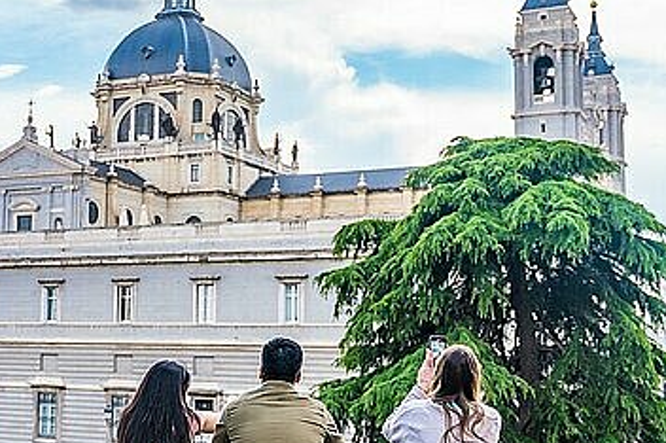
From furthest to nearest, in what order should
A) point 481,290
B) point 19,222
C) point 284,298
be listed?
1. point 19,222
2. point 284,298
3. point 481,290

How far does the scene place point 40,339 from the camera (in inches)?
1420

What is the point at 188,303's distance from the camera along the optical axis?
34197mm

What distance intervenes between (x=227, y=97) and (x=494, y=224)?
38448 millimetres

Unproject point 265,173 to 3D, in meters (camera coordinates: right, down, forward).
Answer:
(-3.17, -2.27, 53.24)

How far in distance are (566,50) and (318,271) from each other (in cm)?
1887

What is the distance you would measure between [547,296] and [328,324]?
51.0 feet

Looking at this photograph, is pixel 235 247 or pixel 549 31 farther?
pixel 549 31

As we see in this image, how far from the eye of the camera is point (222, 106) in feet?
174

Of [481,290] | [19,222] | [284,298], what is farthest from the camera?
[19,222]

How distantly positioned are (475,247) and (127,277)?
70.2 ft

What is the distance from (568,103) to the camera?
1802 inches

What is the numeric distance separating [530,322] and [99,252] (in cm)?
2168

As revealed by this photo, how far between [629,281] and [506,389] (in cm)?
296

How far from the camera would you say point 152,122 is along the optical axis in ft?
171

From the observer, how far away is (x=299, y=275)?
1281 inches

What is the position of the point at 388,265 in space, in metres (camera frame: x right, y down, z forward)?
(0.82, 0.66, 16.84)

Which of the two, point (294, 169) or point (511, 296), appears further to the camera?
point (294, 169)

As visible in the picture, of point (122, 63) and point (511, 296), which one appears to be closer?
point (511, 296)

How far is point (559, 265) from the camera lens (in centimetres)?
1682

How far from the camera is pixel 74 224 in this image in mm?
42417

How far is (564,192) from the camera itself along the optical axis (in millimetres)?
16270

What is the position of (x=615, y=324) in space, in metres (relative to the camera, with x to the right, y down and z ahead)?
(3.87, 1.42, 15.82)
